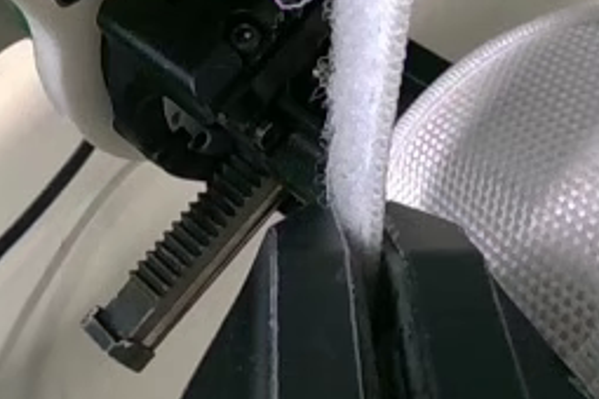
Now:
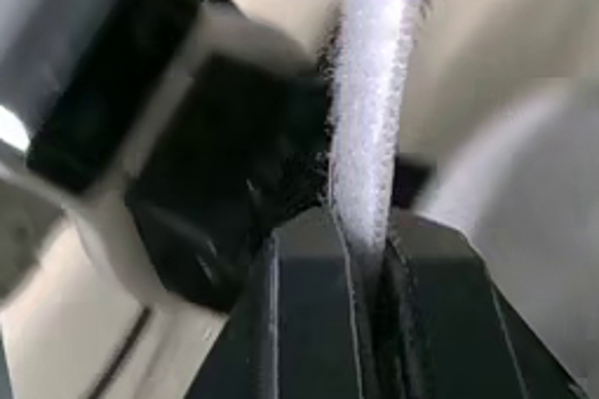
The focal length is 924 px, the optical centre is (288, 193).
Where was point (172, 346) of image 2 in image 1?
[100, 214]
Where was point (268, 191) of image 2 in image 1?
[279, 32]
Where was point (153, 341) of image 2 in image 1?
[80, 206]
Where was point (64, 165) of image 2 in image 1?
out of view
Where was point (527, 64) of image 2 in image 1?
out of view
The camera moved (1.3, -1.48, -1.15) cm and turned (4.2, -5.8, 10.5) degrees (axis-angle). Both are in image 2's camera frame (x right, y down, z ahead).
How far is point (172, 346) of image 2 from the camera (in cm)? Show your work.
Same point in image 1: (100, 214)
Lens distortion: small
Corrected for the turn = (100, 214) rotated by (-4.2, 5.8, -10.5) degrees = (208, 306)
Parallax in y = 306 − 346 = -40 px
Pixels from centre = 306 − 193 = 113 px
Depth = (focal length × move down − pixels from centre × move ahead) / parallax = (924 × (-1.48) − 113 × (-1.15)) / (-40) = (-1367.52 − (-129.95)) / (-40) = -1237.57 / (-40) = 30.9 cm
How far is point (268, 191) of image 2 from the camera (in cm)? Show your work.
Same point in image 1: (279, 32)
Lens distortion: small
Corrected for the turn = (279, 32) rotated by (-4.2, 5.8, -10.5) degrees = (349, 96)
Parallax in y = 96 − 191 = -95 px
Pixels from centre = 96 − 193 = -97 px
Depth = (focal length × move down − pixels from centre × move ahead) / parallax = (924 × (-1.48) − (-97) × (-1.15)) / (-95) = (-1367.52 − 111.55) / (-95) = -1479.07 / (-95) = 15.6 cm
